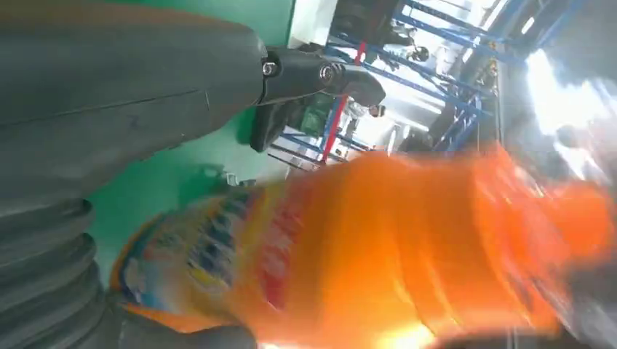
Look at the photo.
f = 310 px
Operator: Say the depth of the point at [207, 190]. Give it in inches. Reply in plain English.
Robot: Seen from the camera, the point at [207, 190] lies at a depth of 26.3 in.
